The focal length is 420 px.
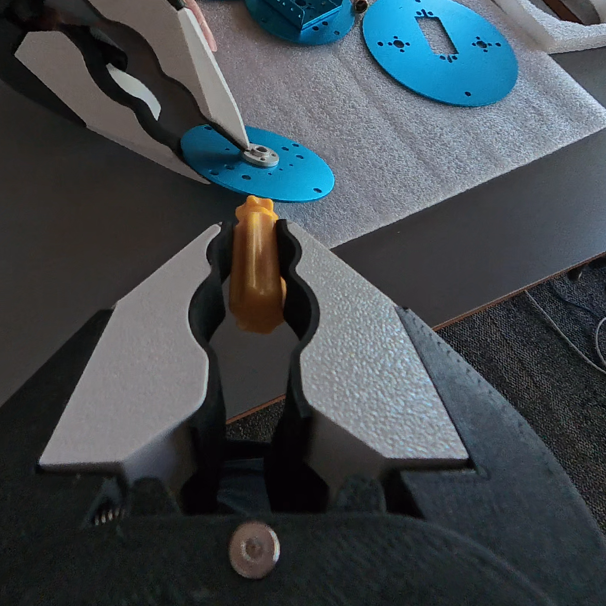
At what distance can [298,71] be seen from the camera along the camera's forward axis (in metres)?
0.260

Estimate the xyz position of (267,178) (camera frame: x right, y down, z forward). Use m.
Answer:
(-0.018, -0.062, 0.196)

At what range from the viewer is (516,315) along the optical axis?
1116mm

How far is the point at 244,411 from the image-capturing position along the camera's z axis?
185 millimetres

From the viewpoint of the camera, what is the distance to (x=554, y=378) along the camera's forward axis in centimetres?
107.8

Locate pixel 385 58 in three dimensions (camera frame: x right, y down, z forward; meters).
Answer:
(0.056, -0.172, 0.281)

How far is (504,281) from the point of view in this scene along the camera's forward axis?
0.798 ft

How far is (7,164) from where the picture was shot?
19.3cm

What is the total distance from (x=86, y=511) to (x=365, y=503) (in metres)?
0.039

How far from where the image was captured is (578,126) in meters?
0.303

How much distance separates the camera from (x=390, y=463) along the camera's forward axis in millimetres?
68

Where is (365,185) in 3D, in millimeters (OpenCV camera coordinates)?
(35, -70, 241)

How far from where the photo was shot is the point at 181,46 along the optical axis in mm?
163

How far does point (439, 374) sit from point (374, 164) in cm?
19.3
